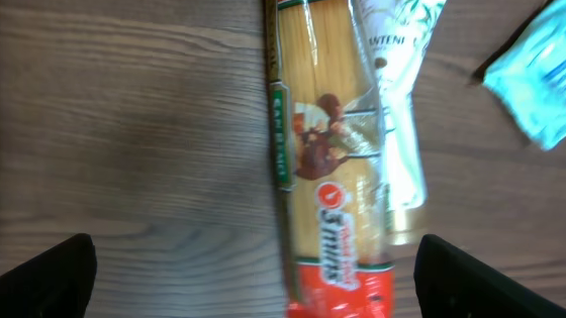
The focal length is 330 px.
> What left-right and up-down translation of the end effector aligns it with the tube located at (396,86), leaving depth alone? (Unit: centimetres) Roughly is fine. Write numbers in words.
ten centimetres to the right, then zero centimetres up
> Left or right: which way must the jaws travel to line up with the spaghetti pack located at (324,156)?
right
